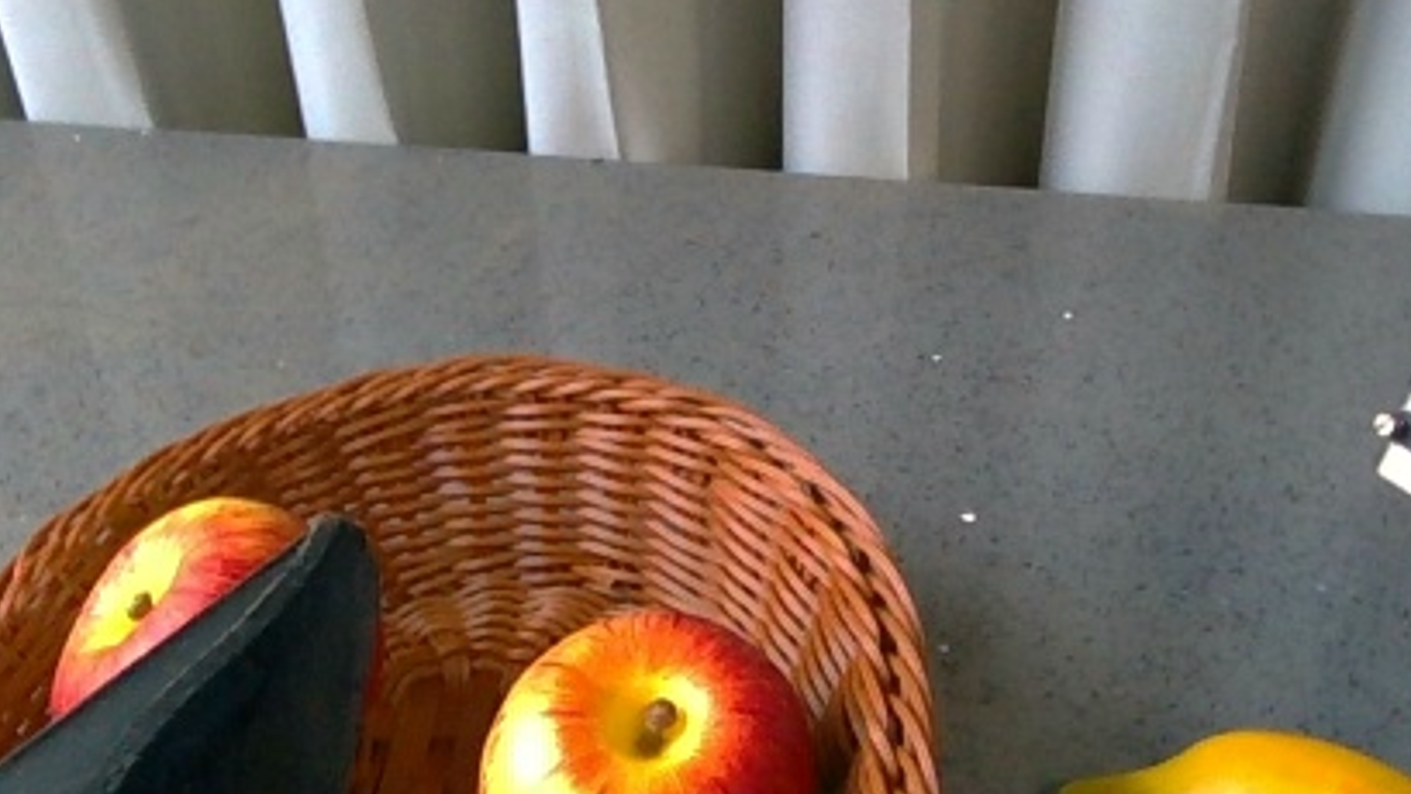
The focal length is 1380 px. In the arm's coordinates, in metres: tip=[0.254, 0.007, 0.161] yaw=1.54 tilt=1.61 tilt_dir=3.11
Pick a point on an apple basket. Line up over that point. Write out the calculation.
Apple basket: at (533, 498)
Spot straight below the gripper: below the picture
Offset right in the picture ~ -0.081 m
Offset up in the picture ~ 0.257 m
Picture right, in the arm's axes = (cos(yaw), sin(yaw)) = (cos(1.54), sin(1.54)) = (0.031, 1.000)
Picture up, in the arm's axes = (-sin(yaw), cos(yaw)) = (-1.000, 0.031)
Move = offset right * picture right + offset up * picture up = -0.081 * (0.031, 1.000) + 0.257 * (-1.000, 0.031) = (-0.260, -0.073) m
New position = tip + move = (0.254, 0.007) + (-0.260, -0.073) = (-0.006, -0.066) m
Length of the move = sqrt((-0.260)**2 + (-0.073)**2) = 0.270 m
Lined up before the move (within 0.02 m)? 0.270 >= 0.02, so no
